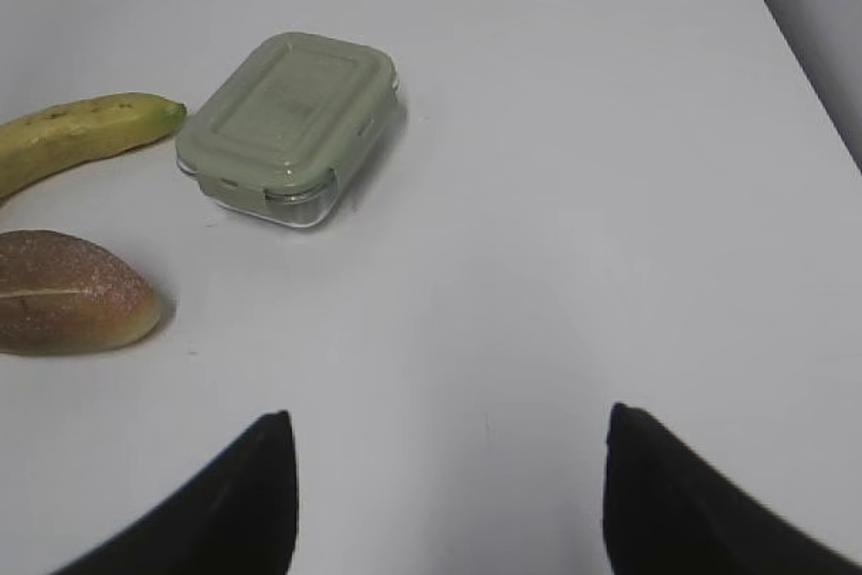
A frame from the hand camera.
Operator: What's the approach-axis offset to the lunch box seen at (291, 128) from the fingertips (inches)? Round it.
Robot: Roughly 13 in.
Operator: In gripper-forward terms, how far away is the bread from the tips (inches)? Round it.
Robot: Roughly 9 in.
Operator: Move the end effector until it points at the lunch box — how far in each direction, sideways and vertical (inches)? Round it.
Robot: Left by 4 in, up by 0 in.
